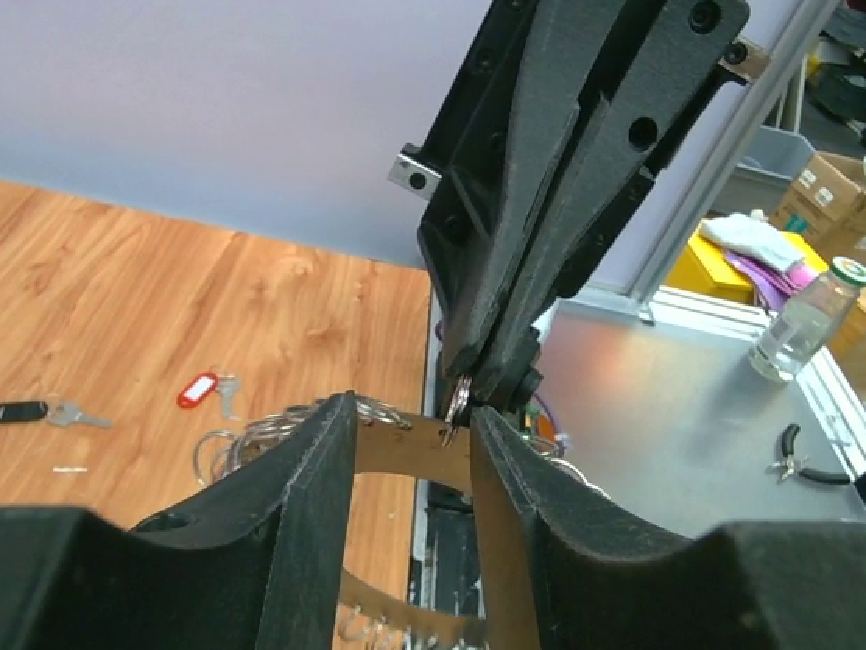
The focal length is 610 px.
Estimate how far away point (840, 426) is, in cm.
76.5
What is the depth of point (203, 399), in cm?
58.5
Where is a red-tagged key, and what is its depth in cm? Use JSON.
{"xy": [195, 392], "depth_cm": 58.7}
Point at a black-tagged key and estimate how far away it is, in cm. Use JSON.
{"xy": [16, 412], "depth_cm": 52.8}
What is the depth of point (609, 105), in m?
0.16
